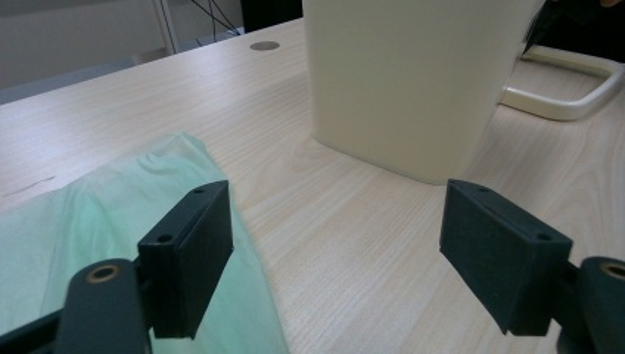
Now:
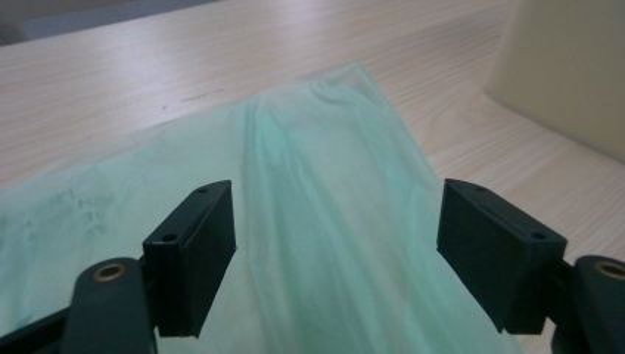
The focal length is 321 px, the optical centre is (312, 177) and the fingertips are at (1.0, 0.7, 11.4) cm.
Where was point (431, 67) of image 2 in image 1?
[268, 121]
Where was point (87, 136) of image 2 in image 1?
out of view
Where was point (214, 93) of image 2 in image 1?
[43, 182]
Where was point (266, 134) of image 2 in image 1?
[81, 218]
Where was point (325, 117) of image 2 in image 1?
[150, 189]
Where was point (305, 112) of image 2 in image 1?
[132, 187]
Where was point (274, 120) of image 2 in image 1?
[96, 201]
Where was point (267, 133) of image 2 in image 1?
[83, 216]
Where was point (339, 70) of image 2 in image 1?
[165, 140]
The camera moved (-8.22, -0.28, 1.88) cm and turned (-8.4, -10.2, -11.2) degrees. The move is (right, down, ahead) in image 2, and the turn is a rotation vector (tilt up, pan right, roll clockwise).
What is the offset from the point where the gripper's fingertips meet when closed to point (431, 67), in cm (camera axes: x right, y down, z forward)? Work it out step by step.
In image 1: (268, 121)
Lens distortion: small
Without the rotation = (268, 121) rotated by (8.4, 10.2, 11.2) degrees = (341, 69)
Parallax in x = 341 - 431 = -90 px
Pixels from centre = 341 - 312 = 29 px
Depth = (focal length × move right - pixels from centre × move ahead) / parallax = (321 × (-8.22) - 29 × 1.88) / (-90) = (-2638.62 - 54.52) / (-90) = -2693.14 / (-90) = 29.9 cm
Right of the camera ≈ 11.2 cm
Down from the camera ≈ -10.4 cm
Offset = (right, down, depth) - fingertips = (11.2, -10.4, 29.9) - (1.0, 0.7, 11.4) = (10.2, -11.1, 18.5) cm
Would the fingertips close on that exact spot? no
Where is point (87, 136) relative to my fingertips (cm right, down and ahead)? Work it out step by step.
In image 1: out of view, so can't triangulate
Depth ≈ 23.4 cm
Right of the camera ≈ -16.6 cm
Down from the camera ≈ -3.0 cm
Offset = (right, down, depth) - fingertips = (-16.6, -3.0, 23.4) - (1.0, 0.7, 11.4) = (-17.6, -3.7, 12.0) cm
Would the fingertips close on that exact spot? no
